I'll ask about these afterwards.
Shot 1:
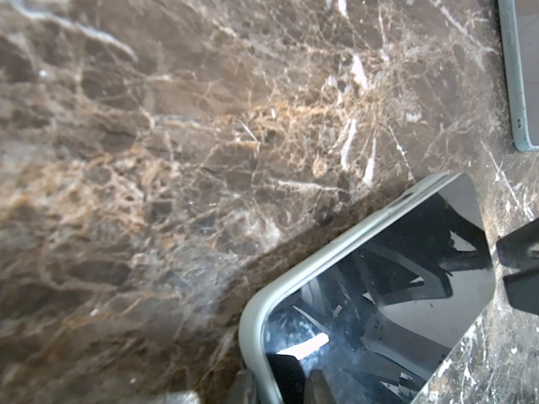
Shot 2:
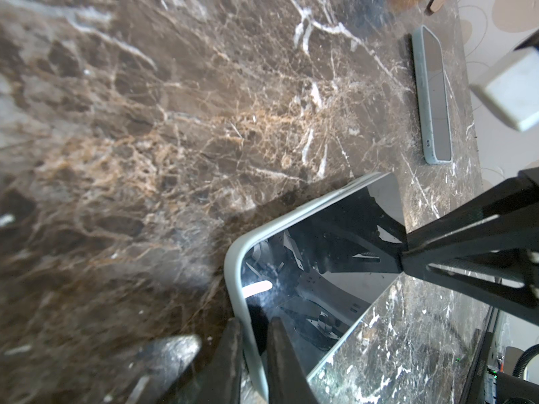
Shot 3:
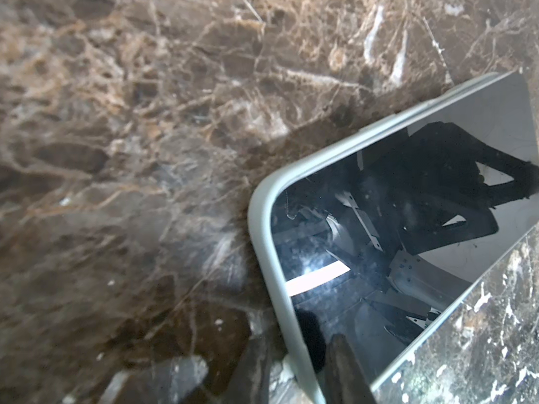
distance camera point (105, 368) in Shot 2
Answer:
6.7 centimetres.
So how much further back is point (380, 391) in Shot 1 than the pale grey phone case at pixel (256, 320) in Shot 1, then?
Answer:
2.2 centimetres.
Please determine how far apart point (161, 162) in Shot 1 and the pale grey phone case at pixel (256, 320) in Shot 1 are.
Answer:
5.2 centimetres.
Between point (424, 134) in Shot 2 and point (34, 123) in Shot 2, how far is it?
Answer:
32.8 centimetres.
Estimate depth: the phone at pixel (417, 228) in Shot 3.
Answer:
11.5 centimetres.
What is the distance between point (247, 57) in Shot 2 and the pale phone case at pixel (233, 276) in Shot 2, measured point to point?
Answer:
9.9 centimetres.
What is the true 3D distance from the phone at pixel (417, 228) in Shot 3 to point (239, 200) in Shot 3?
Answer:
6.4 centimetres.
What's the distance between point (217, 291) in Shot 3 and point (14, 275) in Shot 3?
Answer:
4.5 centimetres.
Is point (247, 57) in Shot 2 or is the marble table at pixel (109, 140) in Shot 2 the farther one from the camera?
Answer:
Point (247, 57) in Shot 2.
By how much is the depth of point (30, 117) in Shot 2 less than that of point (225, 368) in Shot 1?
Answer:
3.3 centimetres.
